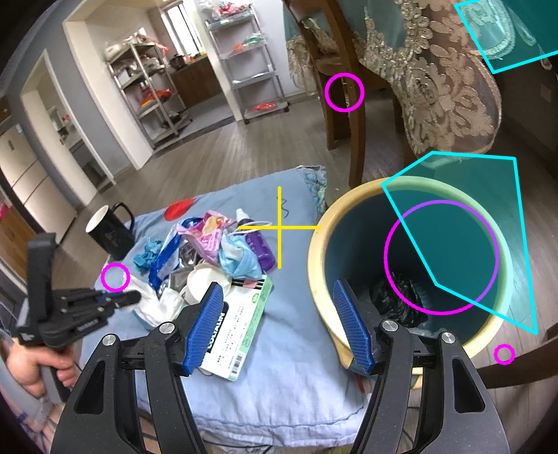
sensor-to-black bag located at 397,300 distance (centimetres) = 36.0
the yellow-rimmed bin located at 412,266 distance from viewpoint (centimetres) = 36.0
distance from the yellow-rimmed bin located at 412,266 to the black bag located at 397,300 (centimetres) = 7.4
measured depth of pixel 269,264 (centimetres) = 27.1
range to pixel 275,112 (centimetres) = 142.2
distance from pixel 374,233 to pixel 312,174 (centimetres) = 18.2
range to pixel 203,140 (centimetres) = 153.5
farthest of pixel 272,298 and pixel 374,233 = pixel 374,233
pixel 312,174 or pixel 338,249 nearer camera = pixel 338,249
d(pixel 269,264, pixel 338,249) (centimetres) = 9.8
